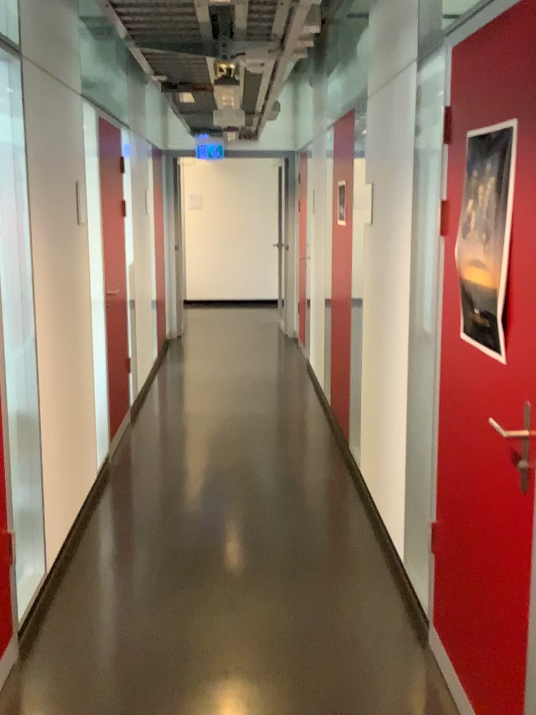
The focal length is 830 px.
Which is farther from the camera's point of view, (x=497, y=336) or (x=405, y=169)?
(x=405, y=169)

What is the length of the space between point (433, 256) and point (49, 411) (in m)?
1.71

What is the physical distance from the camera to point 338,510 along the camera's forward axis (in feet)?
14.2

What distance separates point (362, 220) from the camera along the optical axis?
4506mm

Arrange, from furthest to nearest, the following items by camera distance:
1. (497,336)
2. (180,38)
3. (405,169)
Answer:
(180,38) → (405,169) → (497,336)

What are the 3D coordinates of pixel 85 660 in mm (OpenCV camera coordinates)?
(-644, 1068, 2978)

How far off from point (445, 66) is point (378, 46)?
932 millimetres

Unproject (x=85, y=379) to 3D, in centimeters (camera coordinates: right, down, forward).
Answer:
(-94, 11, 431)

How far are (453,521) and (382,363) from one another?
4.37ft

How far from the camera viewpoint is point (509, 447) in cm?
211

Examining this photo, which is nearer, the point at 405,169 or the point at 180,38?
the point at 405,169

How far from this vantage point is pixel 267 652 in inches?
119

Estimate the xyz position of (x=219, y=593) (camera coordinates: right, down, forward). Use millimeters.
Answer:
(-198, 974, 3474)

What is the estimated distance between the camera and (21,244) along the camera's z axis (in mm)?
3006

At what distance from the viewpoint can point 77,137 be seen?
404 cm

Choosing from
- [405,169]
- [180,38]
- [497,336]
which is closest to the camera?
[497,336]

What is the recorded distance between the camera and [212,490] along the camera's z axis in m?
4.70

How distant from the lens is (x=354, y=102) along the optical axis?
15.7 ft

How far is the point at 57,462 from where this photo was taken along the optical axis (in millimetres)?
3705

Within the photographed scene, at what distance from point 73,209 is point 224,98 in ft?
4.67

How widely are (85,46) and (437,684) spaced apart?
3.34m

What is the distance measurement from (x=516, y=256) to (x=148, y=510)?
2.87 m
